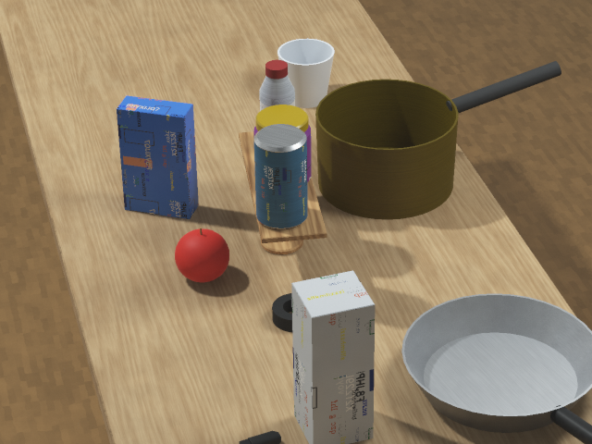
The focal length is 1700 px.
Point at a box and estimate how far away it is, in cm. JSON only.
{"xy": [158, 156], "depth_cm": 233.4}
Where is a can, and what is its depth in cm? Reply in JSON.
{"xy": [281, 176], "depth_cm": 212.0}
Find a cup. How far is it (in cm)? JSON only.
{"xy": [308, 69], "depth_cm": 258.7}
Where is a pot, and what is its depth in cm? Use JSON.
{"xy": [397, 126], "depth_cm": 250.6}
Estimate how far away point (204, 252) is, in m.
2.209
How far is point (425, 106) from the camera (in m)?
2.468
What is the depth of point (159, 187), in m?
2.362
